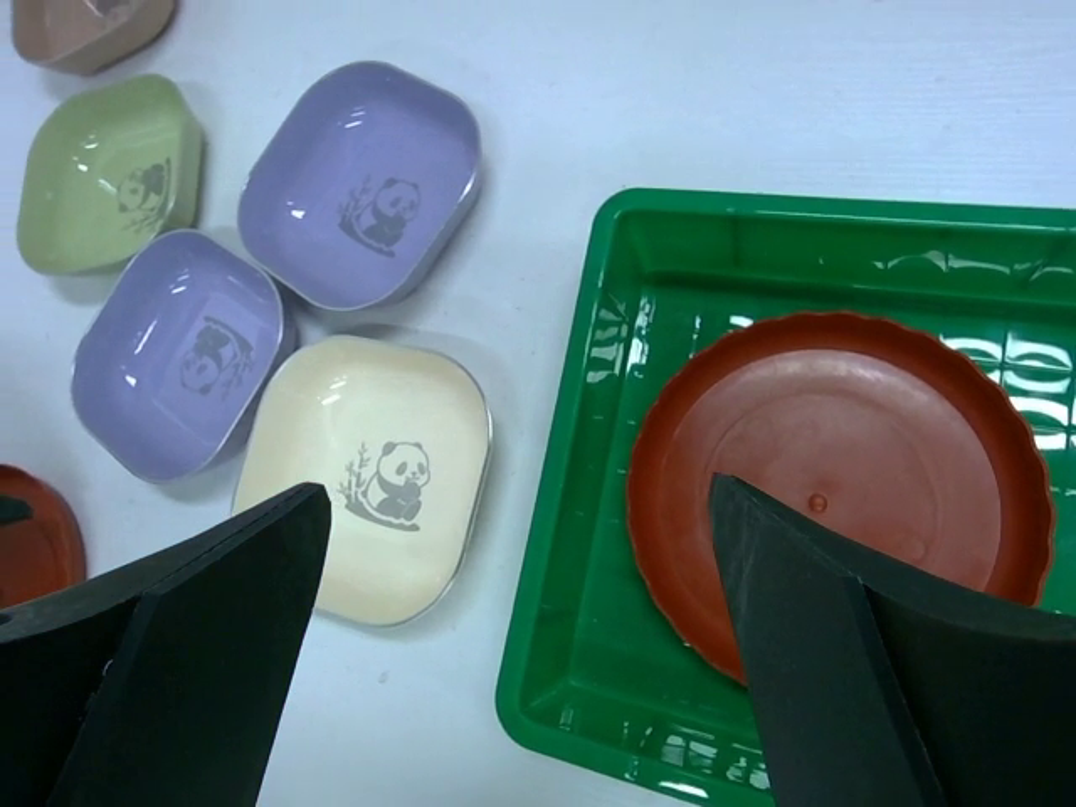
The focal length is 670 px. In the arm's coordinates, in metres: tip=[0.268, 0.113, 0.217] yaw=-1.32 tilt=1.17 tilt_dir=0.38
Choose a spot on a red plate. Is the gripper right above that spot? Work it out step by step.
Red plate: at (865, 424)
Going straight down, the gripper lands at: (645, 546)
Gap right in the picture ≈ 0.103 m
Gap up in the picture ≈ 0.052 m
Picture right, in the arm's axes = (cos(yaw), sin(yaw)) = (cos(-1.32), sin(-1.32)) = (0.248, -0.969)
Picture up, in the arm's axes = (-sin(yaw), cos(yaw)) = (0.969, 0.248)
Move = gap right × picture right + gap up × picture up = 0.103 × (0.248, -0.969) + 0.052 × (0.969, 0.248) = (0.076, -0.087) m
Goal = tip + move = (0.268, 0.113) + (0.076, -0.087) = (0.344, 0.026) m
Distance to move = √(0.076² + (-0.087)²) = 0.116 m
Lined up (within 0.02 m)? 0.116 ≥ 0.02, so no
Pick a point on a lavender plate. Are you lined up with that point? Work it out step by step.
Lavender plate: at (360, 189)
Going straight down, the gripper lands at: (645, 546)
Gap right in the picture ≈ -0.169 m
Gap up in the picture ≈ 0.229 m
Picture right, in the arm's axes = (cos(yaw), sin(yaw)) = (cos(-1.32), sin(-1.32)) = (0.248, -0.969)
Picture up, in the arm's axes = (-sin(yaw), cos(yaw)) = (0.969, 0.248)
Move = gap right × picture right + gap up × picture up = -0.169 × (0.248, -0.969) + 0.229 × (0.969, 0.248) = (0.180, 0.221) m
Goal = tip + move = (0.268, 0.113) + (0.180, 0.221) = (0.448, 0.334) m
Distance to move = √(0.180² + 0.221²) = 0.285 m
Lined up (within 0.02 m)? 0.285 ≥ 0.02, so no
